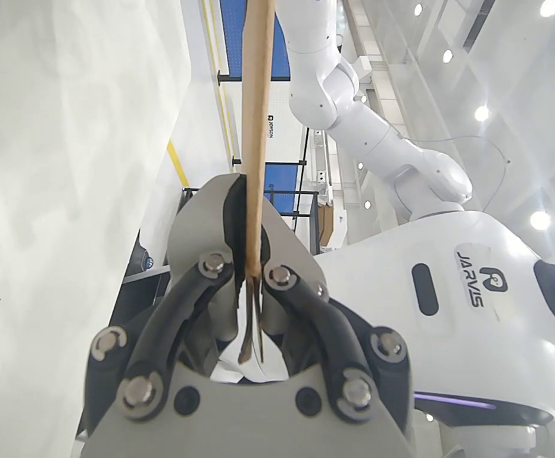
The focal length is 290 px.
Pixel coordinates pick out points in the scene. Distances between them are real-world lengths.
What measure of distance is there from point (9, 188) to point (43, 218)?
0.131ft

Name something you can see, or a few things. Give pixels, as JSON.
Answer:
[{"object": "carton", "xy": [255, 90]}]

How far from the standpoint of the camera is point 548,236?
349.2 centimetres

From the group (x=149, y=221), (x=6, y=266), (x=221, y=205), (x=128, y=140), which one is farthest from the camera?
(x=149, y=221)

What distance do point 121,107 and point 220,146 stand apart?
333.1 cm

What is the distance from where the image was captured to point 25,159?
18.9 centimetres

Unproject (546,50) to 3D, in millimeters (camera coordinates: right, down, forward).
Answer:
(3200, -2082, 3171)

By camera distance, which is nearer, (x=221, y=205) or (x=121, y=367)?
(x=121, y=367)

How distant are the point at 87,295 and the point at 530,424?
0.535 metres

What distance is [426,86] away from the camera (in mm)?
4948

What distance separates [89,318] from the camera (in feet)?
0.952

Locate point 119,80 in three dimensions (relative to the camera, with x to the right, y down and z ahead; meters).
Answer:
(-0.190, -0.178, 0.309)

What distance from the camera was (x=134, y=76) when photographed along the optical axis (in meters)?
0.342

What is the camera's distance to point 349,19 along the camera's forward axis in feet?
18.712

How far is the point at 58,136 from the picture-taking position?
0.220 meters

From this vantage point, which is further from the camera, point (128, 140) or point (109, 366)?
point (128, 140)

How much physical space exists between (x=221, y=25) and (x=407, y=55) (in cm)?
421.5

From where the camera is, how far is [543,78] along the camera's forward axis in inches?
128.71
